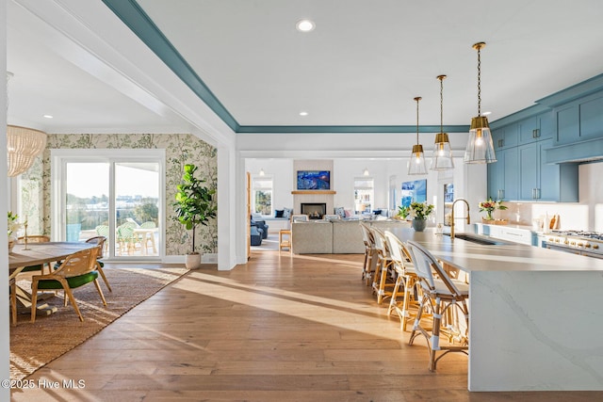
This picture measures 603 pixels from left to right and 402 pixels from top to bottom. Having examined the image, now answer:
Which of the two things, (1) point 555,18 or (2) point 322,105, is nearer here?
(1) point 555,18

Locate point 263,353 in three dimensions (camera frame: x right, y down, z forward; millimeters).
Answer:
(-313, 1250, 2539)

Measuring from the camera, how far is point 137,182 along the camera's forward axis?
6.11 metres

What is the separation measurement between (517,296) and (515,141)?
4.12m

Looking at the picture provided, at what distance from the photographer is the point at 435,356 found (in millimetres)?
2426

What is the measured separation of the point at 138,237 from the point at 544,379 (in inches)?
249

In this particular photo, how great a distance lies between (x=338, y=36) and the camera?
2613 mm

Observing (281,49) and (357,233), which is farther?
(357,233)

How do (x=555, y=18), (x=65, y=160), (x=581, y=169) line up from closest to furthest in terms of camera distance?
1. (x=555, y=18)
2. (x=581, y=169)
3. (x=65, y=160)

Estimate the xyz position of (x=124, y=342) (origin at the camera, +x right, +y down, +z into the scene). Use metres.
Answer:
(-1.57, 1.26, 2.76)

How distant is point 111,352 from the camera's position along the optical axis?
257 centimetres

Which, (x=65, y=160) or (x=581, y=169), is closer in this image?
(x=581, y=169)

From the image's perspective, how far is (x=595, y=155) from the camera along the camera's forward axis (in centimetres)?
350

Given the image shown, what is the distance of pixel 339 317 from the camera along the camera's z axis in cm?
328

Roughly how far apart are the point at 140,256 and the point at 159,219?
0.83m

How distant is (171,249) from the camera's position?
608 centimetres

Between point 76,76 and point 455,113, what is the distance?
5263mm

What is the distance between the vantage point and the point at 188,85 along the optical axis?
335cm

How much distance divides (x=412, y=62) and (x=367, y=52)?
537 mm

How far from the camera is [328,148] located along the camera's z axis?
598 centimetres

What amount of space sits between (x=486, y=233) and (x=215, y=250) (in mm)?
5014

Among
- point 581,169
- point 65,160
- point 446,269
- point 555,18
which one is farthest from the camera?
point 65,160

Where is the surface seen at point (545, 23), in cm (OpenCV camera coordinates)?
(189, -138, 241)
